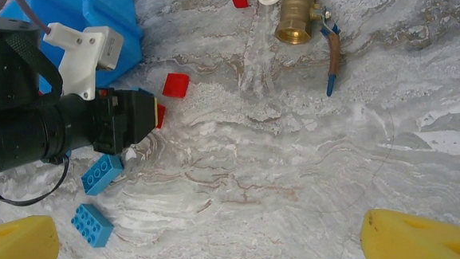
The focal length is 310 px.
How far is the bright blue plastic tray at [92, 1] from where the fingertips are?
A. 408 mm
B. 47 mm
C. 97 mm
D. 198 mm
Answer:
A.
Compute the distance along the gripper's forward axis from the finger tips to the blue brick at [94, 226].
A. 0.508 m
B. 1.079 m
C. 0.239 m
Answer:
C.
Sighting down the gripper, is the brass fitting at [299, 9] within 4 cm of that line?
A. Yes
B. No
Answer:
B.
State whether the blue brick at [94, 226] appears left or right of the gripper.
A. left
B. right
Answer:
A.
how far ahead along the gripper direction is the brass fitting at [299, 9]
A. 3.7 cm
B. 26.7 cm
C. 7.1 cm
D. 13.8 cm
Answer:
B.
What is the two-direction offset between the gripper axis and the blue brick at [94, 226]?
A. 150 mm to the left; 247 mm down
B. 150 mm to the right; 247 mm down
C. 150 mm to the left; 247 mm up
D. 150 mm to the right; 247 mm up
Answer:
A.
